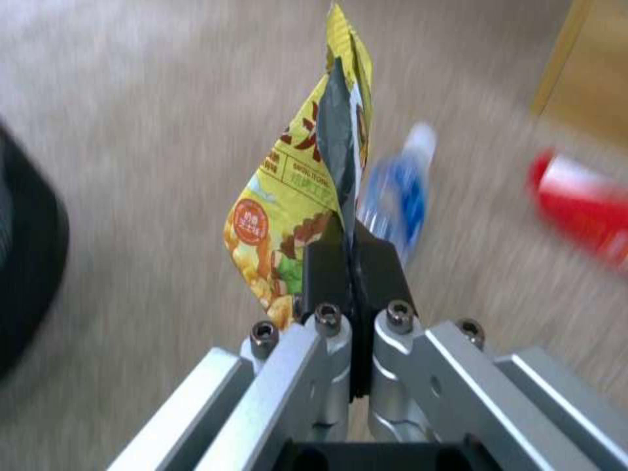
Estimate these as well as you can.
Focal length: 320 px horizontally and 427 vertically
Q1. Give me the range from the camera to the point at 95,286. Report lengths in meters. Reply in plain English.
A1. In this image, the depth of the point at 95,286 is roughly 0.300 m.

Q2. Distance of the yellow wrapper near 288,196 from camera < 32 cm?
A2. Yes

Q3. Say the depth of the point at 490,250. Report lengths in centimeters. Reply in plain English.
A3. The range from the camera to the point at 490,250 is 30.3 cm.

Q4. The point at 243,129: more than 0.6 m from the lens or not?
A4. No

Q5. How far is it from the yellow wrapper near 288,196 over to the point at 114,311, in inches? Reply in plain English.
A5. Going straight from the yellow wrapper near 288,196 to the point at 114,311 covers 9.2 in.

